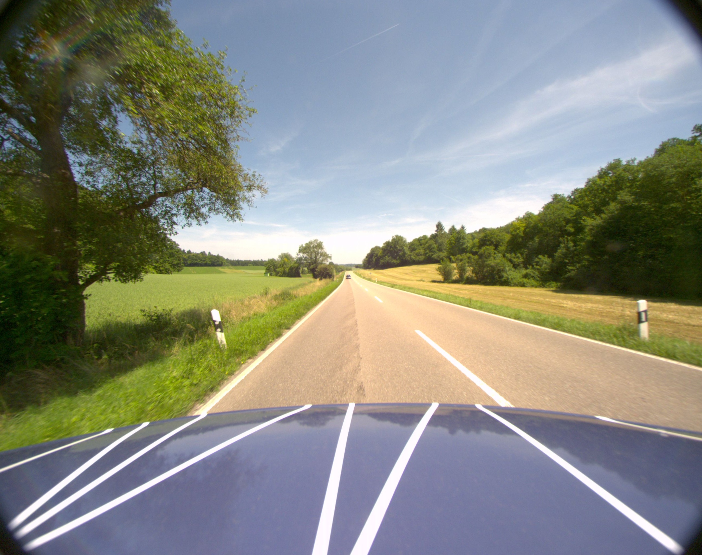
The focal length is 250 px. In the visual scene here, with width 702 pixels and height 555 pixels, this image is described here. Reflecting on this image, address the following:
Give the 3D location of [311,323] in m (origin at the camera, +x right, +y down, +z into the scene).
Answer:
(-1.52, 1.59, 9.10)

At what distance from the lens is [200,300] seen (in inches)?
801

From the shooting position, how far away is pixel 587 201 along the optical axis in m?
48.7

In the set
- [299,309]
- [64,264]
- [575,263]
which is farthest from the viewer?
[575,263]

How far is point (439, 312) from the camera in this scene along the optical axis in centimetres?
1097

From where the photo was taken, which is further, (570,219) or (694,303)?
(570,219)

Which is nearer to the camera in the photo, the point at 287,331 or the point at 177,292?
the point at 287,331

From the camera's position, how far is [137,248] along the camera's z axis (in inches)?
260

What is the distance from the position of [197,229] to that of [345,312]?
703 cm

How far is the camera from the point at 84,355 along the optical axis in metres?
5.86

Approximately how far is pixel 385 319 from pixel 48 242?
30.6 feet

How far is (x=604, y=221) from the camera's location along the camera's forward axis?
33.7m

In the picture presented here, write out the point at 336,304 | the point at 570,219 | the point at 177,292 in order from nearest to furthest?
the point at 336,304
the point at 177,292
the point at 570,219

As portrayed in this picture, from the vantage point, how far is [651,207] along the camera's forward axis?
28727mm

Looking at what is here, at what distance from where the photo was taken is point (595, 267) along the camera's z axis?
37749mm

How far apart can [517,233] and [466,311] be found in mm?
54612

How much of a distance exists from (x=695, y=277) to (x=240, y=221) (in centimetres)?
4587

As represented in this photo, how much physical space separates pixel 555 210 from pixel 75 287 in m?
66.6

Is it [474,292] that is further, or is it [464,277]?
[464,277]

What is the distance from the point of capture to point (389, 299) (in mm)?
17472

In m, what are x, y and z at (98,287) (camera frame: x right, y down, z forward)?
(-5.96, 0.16, 5.79)

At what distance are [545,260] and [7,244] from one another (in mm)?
61006

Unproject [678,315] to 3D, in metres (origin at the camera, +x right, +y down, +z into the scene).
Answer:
(20.09, 2.14, 15.17)
